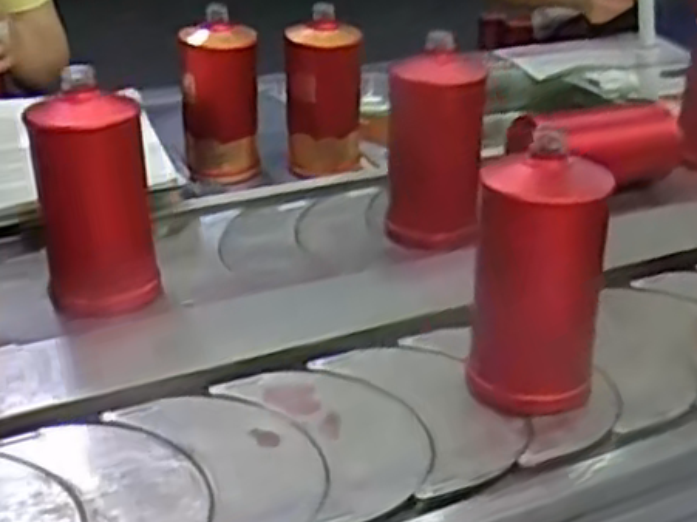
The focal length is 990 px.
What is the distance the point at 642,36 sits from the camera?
1338 millimetres

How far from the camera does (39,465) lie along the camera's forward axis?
627 mm

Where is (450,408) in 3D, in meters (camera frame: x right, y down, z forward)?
(0.072, 0.104, 0.689)

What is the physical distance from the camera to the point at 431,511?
58.5cm

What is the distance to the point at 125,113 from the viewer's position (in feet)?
2.56

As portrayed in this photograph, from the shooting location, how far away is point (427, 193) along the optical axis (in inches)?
35.57

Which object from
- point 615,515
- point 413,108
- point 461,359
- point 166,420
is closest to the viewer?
point 615,515

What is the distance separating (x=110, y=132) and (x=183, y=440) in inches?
10.24

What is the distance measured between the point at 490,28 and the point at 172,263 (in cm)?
214.5

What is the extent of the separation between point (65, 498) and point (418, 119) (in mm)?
450

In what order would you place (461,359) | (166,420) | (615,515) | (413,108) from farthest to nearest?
(413,108) → (461,359) → (166,420) → (615,515)

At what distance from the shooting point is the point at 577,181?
0.63 m

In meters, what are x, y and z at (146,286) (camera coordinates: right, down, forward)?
(-0.167, 0.021, 0.819)

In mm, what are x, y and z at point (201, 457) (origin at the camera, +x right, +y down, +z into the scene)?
(-95, 127, 639)

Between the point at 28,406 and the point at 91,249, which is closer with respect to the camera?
the point at 28,406

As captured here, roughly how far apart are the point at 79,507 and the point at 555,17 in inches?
58.41

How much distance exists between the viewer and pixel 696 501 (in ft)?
2.01

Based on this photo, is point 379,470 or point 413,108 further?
point 413,108

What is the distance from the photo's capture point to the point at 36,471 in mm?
622

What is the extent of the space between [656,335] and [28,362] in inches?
18.50

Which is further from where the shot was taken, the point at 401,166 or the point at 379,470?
the point at 401,166

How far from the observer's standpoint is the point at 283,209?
0.98 metres

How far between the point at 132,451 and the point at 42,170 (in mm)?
251
